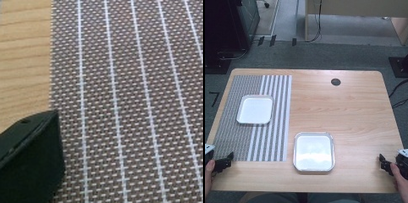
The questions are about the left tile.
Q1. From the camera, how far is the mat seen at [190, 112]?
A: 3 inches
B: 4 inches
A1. B

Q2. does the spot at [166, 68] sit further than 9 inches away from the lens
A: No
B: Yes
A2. A

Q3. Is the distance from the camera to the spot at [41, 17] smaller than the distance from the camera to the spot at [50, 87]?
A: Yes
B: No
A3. B

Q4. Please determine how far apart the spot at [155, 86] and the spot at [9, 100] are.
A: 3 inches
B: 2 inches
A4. B

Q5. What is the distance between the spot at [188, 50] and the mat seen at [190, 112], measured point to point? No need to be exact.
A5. 1 inch

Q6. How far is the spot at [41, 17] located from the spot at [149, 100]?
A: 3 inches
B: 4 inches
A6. A

